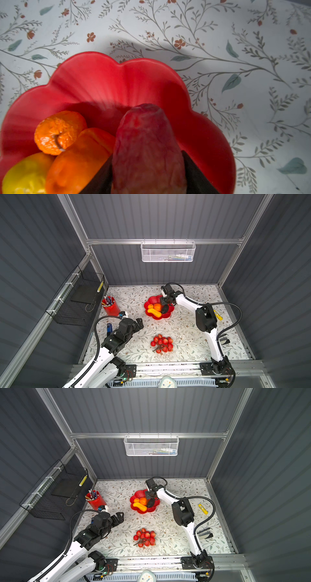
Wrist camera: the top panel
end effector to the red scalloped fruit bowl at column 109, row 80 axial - 6.5 cm
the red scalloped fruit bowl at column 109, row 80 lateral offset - Left 4.8 cm
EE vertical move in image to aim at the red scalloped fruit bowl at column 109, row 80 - Up
